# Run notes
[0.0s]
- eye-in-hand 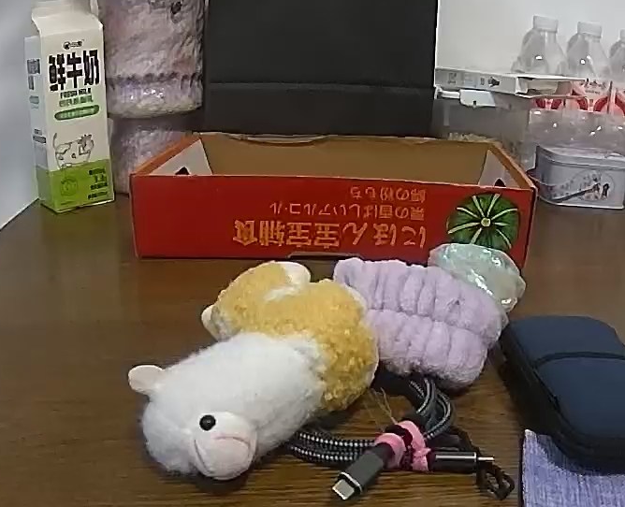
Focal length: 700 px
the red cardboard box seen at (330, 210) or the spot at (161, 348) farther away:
the red cardboard box seen at (330, 210)
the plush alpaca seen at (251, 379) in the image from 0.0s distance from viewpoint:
29.0 centimetres
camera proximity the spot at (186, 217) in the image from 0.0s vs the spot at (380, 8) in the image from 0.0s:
the spot at (186, 217) in the image from 0.0s
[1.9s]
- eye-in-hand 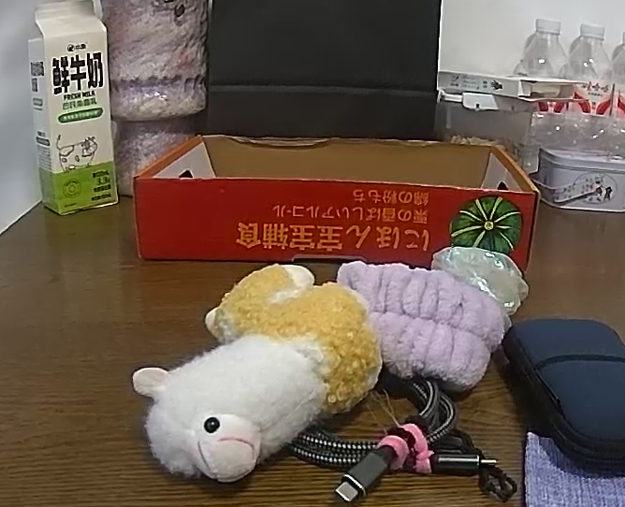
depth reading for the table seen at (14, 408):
35.9 centimetres
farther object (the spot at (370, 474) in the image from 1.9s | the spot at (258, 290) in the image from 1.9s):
the spot at (258, 290) in the image from 1.9s
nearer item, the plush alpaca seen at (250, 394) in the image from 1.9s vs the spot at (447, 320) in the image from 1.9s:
the plush alpaca seen at (250, 394) in the image from 1.9s
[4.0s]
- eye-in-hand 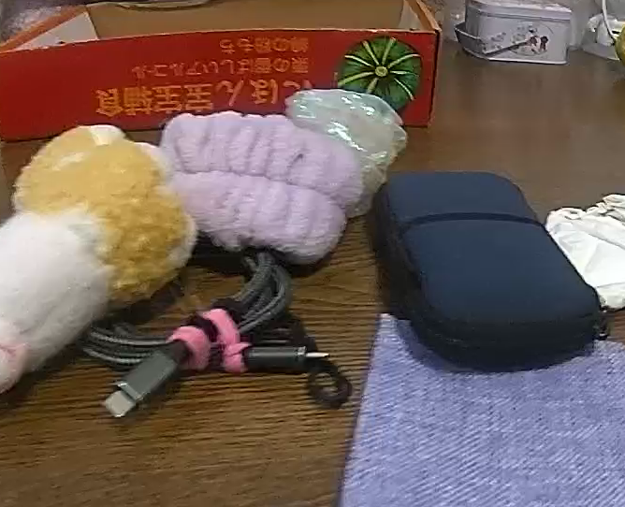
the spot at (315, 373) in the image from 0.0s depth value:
30.3 centimetres
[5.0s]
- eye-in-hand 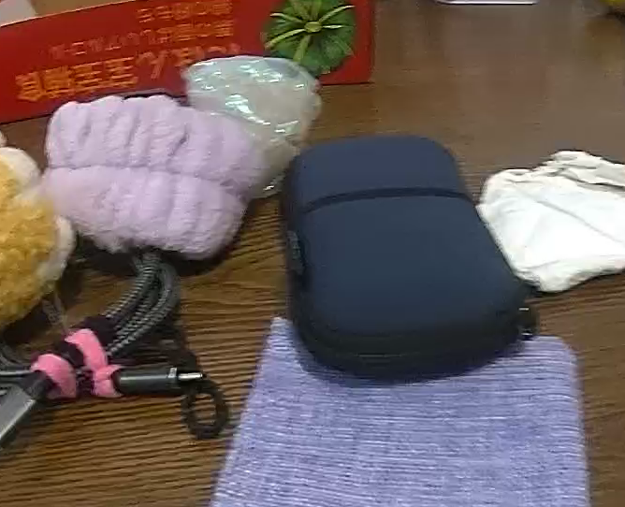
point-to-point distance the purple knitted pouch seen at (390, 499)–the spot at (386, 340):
4.5 centimetres
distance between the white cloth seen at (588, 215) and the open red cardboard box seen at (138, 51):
29.8 centimetres
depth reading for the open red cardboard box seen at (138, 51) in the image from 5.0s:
43.0 centimetres
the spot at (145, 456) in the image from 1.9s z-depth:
31.7 centimetres
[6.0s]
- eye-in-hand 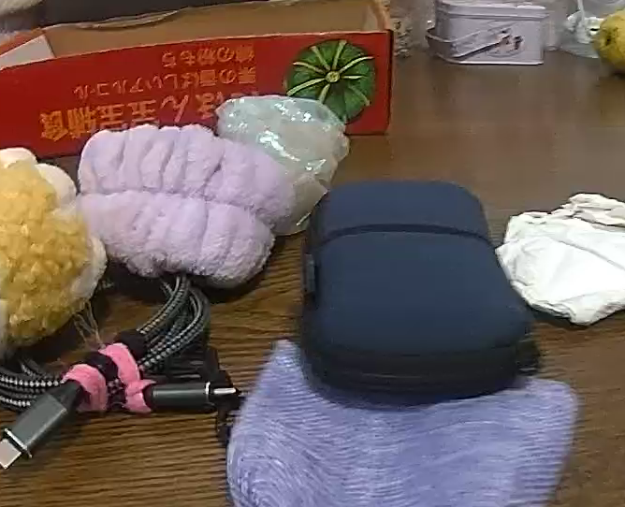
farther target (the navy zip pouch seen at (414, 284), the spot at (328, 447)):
the navy zip pouch seen at (414, 284)
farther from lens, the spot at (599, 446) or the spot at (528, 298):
the spot at (528, 298)
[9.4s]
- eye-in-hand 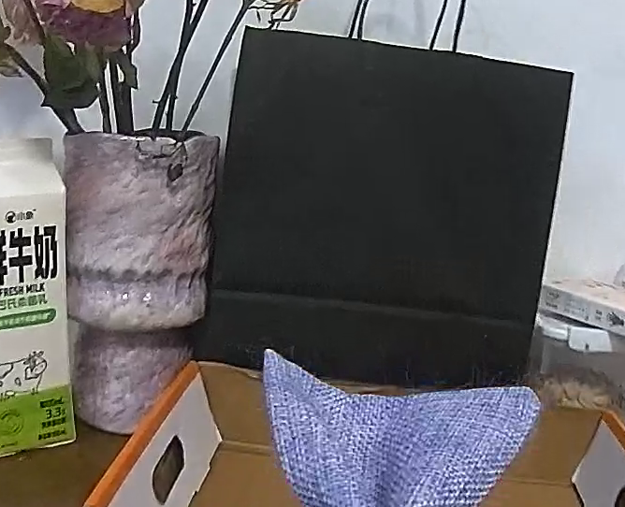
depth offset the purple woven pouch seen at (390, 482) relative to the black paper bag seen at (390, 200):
-36.3 centimetres
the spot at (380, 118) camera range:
51.1 centimetres
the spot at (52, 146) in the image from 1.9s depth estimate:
71.3 centimetres
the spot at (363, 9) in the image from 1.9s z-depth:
74.0 centimetres
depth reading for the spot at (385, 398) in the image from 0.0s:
36.3 centimetres
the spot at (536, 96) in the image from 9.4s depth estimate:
49.6 centimetres
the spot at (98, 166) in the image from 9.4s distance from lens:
49.5 centimetres
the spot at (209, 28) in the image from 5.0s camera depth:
42.3 centimetres
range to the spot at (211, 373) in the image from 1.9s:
29.4 centimetres
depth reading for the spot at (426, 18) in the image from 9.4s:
60.1 centimetres
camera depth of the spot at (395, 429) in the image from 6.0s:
18.1 centimetres
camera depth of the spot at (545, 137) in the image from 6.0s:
45.7 centimetres
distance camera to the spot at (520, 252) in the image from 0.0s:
54.9 centimetres
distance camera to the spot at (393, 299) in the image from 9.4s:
53.0 centimetres
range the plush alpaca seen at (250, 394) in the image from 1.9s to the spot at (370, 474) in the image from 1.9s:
6.1 centimetres
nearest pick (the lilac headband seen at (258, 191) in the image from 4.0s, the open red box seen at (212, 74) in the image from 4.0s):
the lilac headband
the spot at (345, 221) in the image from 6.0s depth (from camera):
26.7 centimetres
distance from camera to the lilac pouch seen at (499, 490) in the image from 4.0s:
18.9 centimetres
